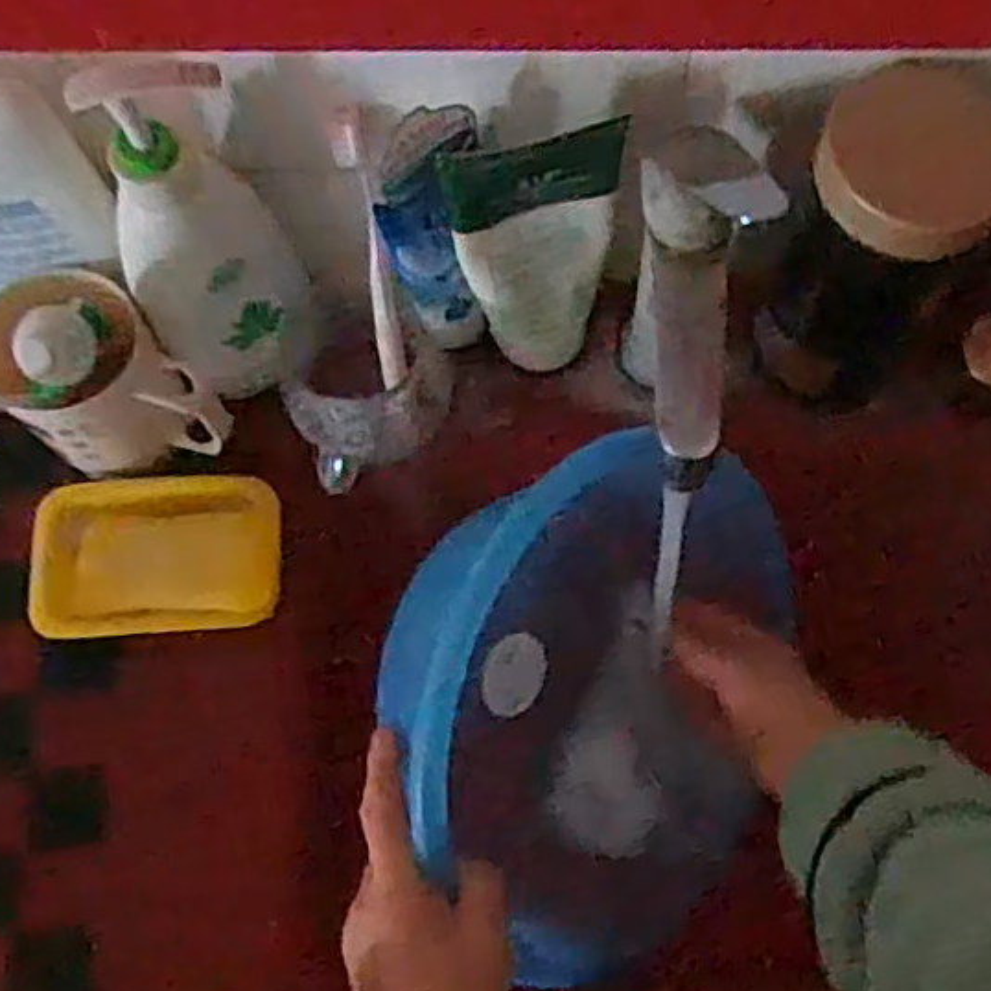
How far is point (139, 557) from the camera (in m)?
0.563
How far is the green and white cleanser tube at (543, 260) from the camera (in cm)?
56.1
